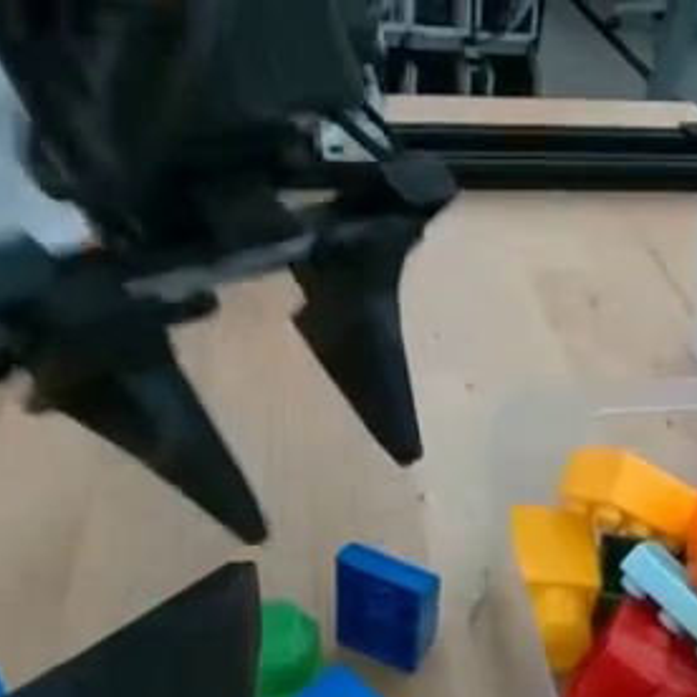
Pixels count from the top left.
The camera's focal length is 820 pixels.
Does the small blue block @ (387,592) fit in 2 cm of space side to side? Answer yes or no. no
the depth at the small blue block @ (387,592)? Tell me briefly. Approximately 27.2 cm.
